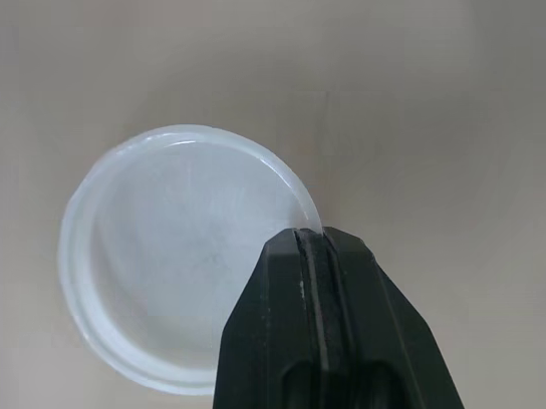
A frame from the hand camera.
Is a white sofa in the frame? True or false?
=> False
